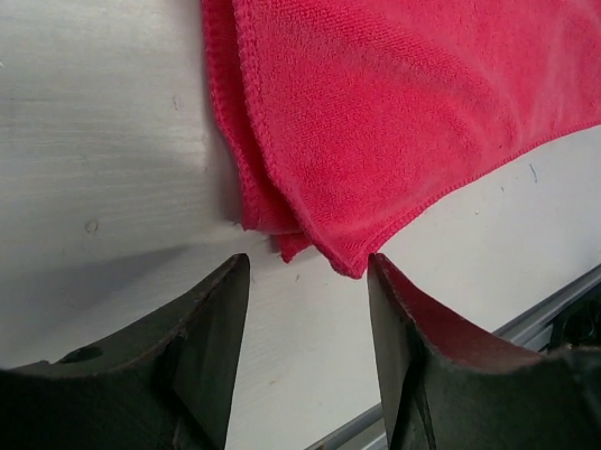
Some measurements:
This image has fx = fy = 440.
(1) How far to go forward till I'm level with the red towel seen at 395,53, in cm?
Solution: 8.1cm.
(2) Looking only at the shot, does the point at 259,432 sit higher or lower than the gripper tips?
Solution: The point at 259,432 is lower in the shot.
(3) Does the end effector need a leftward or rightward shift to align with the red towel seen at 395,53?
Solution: Right, I think.
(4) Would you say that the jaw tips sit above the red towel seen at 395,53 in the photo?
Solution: No.
